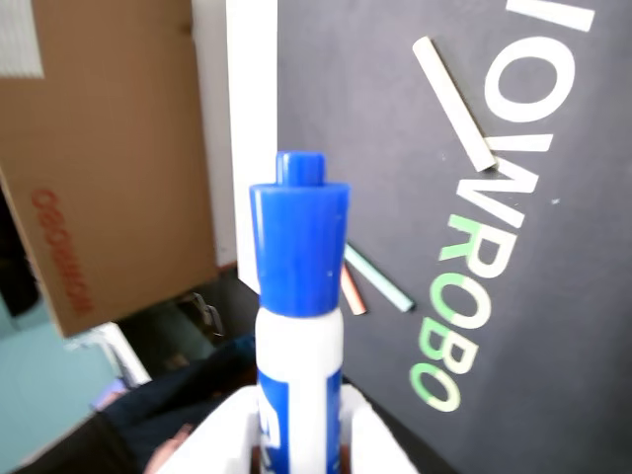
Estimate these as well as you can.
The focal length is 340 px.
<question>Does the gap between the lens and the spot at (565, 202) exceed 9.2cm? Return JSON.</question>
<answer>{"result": true}</answer>
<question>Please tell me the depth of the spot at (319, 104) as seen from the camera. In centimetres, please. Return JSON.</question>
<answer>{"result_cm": 27.0}</answer>
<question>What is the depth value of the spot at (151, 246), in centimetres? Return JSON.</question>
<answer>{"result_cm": 45.0}</answer>
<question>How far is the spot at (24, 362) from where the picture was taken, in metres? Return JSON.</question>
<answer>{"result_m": 1.745}</answer>
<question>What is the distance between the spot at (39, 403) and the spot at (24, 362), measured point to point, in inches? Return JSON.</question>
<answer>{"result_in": 10.0}</answer>
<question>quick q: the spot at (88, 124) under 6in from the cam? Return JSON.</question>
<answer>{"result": false}</answer>
